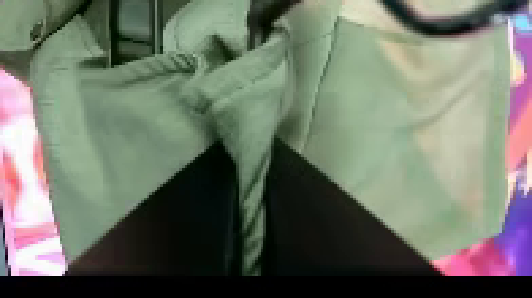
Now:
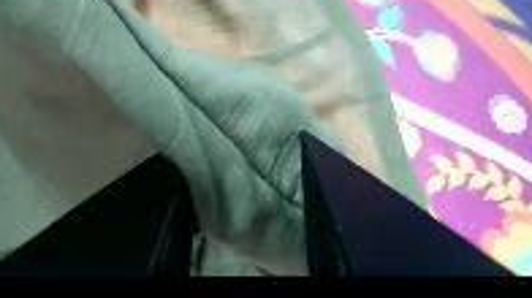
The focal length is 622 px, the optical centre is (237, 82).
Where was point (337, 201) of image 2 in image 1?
on the gripper
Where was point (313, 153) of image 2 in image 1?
on the gripper
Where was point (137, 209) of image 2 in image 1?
on the gripper
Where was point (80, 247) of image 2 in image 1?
on the gripper
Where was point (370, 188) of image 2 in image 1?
on the gripper
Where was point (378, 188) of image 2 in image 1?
on the gripper
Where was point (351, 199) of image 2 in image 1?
on the gripper
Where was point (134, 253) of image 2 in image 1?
on the gripper
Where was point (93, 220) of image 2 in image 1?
on the gripper
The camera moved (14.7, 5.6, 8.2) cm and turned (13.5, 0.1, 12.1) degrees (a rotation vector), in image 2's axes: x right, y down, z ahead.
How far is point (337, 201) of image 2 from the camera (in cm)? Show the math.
Match in image 1: it moves with the camera, so can't triangulate
Depth ≈ 12.2 cm
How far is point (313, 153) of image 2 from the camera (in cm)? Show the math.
Match in image 1: it moves with the camera, so can't triangulate
Depth ≈ 14.6 cm
